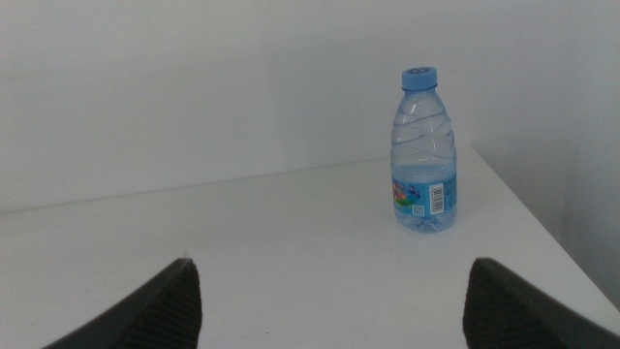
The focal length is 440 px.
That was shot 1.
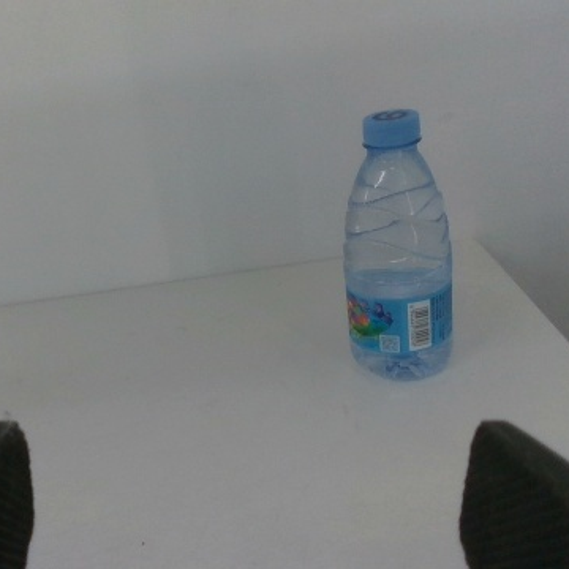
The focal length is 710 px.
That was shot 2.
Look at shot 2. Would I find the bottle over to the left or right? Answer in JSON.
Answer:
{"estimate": "right"}
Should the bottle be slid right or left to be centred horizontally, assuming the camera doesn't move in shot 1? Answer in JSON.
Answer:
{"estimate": "left"}
